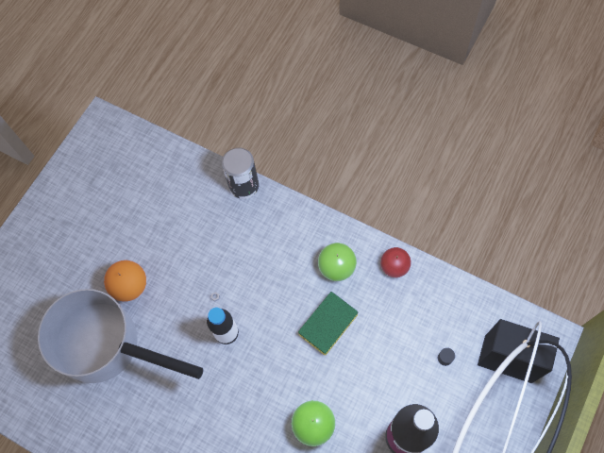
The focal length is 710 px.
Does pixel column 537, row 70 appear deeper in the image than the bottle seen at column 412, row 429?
Yes

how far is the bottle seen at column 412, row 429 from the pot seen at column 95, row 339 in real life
2.2 feet

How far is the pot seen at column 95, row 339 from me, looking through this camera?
4.8 feet

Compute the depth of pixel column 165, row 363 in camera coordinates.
4.3 feet

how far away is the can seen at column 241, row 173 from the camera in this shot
4.7 feet

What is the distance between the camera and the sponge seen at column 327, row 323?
4.7 feet

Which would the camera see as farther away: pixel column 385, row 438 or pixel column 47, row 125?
Pixel column 47, row 125

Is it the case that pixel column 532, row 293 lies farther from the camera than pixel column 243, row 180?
Yes

